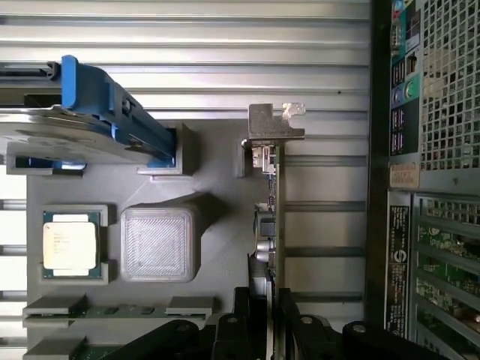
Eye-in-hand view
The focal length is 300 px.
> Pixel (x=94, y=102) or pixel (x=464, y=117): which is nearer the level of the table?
pixel (x=464, y=117)
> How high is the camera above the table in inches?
9.8 in
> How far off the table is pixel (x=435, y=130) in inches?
2.9 in
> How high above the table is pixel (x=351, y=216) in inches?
0.0 in
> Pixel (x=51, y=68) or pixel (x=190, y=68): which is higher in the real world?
pixel (x=51, y=68)
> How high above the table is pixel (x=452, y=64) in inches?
3.4 in
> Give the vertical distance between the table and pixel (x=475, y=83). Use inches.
4.0 in
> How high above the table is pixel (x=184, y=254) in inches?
5.8 in
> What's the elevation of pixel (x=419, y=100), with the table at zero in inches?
2.2 in
